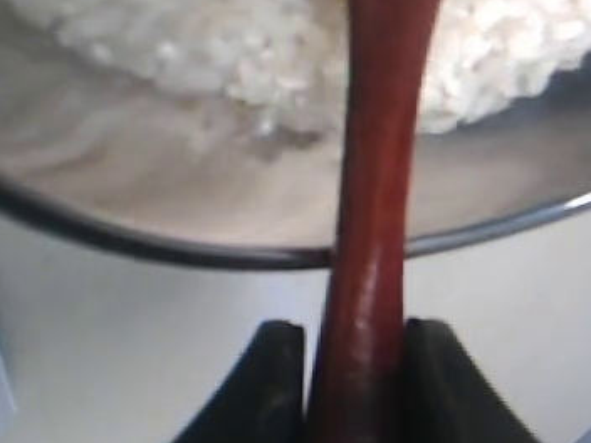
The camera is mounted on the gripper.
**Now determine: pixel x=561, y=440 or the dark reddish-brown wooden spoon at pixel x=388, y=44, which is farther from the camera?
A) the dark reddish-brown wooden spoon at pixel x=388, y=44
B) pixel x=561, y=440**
B)

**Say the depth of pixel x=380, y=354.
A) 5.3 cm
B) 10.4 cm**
B)

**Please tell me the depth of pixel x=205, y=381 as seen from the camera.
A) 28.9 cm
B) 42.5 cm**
A)

